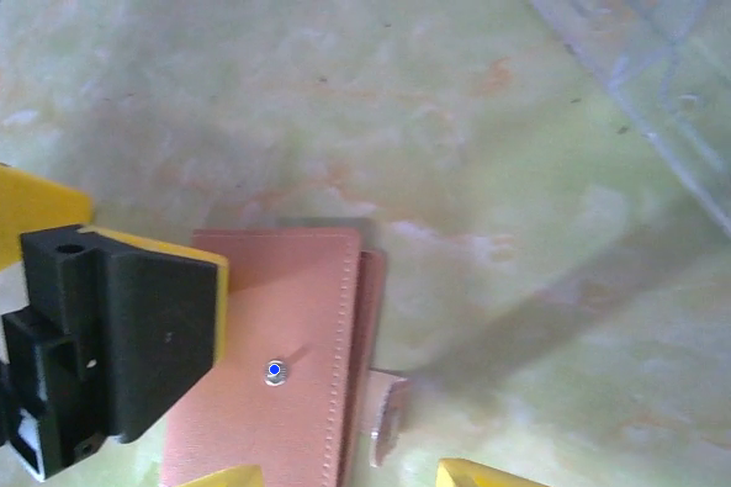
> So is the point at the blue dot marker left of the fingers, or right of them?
For the point at the blue dot marker, it's left.
